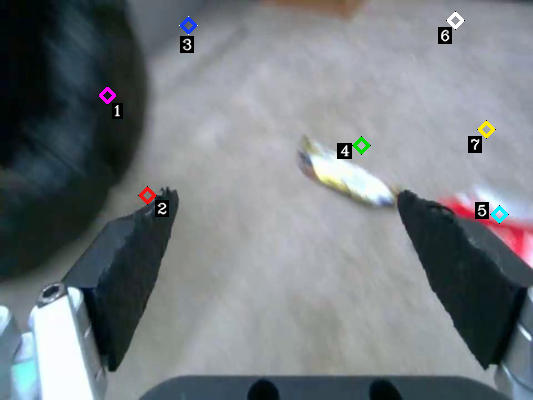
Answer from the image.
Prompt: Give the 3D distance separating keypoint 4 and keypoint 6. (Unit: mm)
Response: roughly 655 millimetres

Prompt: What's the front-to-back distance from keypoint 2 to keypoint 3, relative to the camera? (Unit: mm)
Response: Roughly 510 millimetres.

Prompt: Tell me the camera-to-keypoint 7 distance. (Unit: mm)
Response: 559 millimetres or so.

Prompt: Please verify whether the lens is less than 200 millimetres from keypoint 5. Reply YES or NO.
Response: NO.

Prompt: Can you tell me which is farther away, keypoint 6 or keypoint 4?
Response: Keypoint 6 lies farther out.

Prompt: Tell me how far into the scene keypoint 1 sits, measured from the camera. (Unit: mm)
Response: About 263 millimetres.

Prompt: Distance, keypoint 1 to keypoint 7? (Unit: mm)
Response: Straight line: 681 millimetres.

